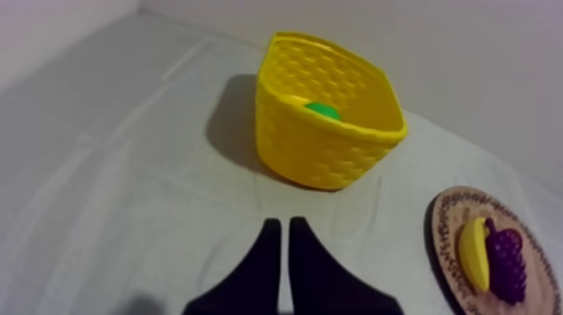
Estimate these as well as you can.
Compute the norm of the vector from the point at <155, 69> to the point at <443, 85>. Report lengths in mm. A rough figure will do. Use a full sentence. Answer: The segment joining the point at <155, 69> and the point at <443, 85> has a length of 595 mm.
What's the range from the camera to the point at <228, 213>? Report lengths in mm. A rough figure will do. Use a full sentence. Answer: From the viewpoint of this photo, the point at <228, 213> is 342 mm away.
camera to the point at <500, 61> longer than camera to the point at <444, 221>? (Y/N) Answer: Y
Could you figure out which of the point at <288, 203> and the point at <506, 58> is farther away? Use a full sentence. Answer: Of the point at <288, 203> and the point at <506, 58>, the one with the larger depth is the point at <506, 58>.
Which is the far one, the point at <155, 69> or the point at <443, 85>? Use a full sentence. Answer: For the point at <155, 69> versus the point at <443, 85>, the deeper object is the point at <443, 85>.
